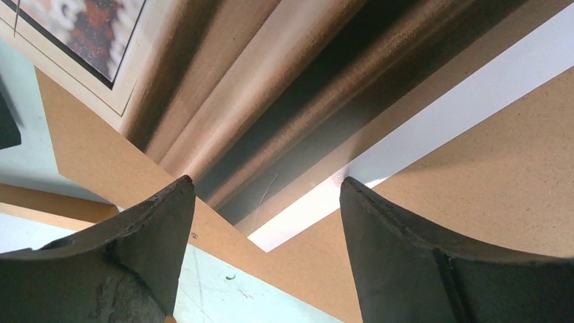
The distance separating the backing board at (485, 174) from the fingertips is 91 mm.
